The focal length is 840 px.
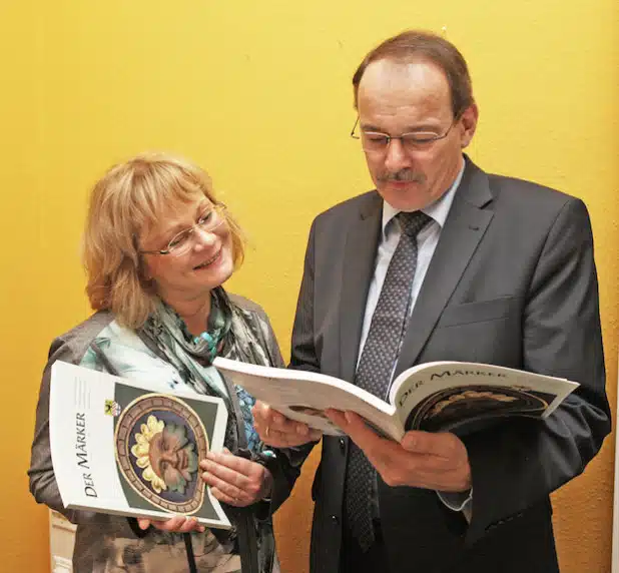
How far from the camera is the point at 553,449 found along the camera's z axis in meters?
1.34

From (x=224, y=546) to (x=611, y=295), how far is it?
1.03 meters

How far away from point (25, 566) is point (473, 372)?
77.4 inches

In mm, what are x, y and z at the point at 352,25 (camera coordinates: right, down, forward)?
(106, -648, 2090)

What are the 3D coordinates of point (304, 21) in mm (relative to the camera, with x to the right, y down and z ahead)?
(-11, -672, 2135)

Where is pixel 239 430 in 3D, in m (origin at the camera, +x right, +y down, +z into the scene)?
(-0.14, 0.29, 1.71)

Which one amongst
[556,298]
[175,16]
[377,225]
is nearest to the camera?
[556,298]

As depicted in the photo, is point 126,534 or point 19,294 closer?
point 126,534

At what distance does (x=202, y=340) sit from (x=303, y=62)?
830 mm

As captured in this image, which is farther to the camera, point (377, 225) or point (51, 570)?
point (51, 570)

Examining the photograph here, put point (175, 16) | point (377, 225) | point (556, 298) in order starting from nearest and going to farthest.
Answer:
1. point (556, 298)
2. point (377, 225)
3. point (175, 16)

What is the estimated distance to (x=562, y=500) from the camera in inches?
78.5

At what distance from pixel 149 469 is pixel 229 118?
104cm

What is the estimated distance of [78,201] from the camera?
98.2 inches

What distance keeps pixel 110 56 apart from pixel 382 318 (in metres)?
1.29

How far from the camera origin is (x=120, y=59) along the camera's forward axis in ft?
7.77

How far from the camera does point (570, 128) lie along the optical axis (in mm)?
1925

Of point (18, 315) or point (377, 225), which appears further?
point (18, 315)

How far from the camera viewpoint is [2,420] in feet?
8.12

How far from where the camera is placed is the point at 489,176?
161 cm

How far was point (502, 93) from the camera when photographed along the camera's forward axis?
1.96m

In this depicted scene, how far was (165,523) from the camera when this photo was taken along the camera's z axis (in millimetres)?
1552

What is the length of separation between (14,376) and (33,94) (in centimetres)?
83
